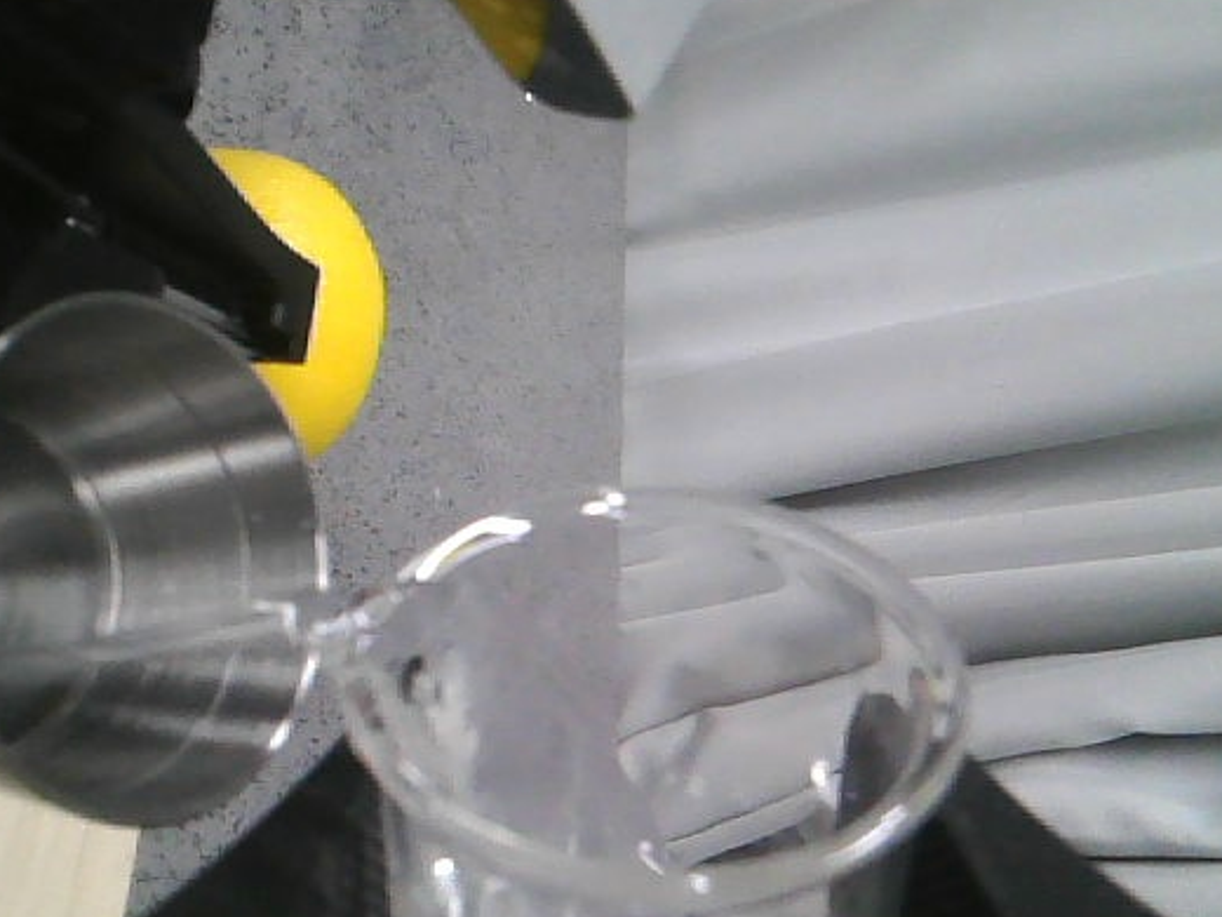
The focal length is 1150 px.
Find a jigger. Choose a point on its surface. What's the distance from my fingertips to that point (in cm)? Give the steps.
Where the fingertips would meet: pixel (661, 779), depth ≈ 11.7 cm
Jigger: pixel (121, 551), depth ≈ 12.6 cm
Ahead = object depth − fingertip depth = 12.6 − 11.7 = 0.9 cm
Right of the fingertips ≈ -5.9 cm
Down from the fingertips ≈ -2.3 cm
Straight-line distance = √(ahead² + right² + down²) = √(0.9² + (-5.9)² + (-2.3)²) = 6.4 cm
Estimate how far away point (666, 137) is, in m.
0.75
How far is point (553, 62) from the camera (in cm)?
14.1
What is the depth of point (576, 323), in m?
0.64
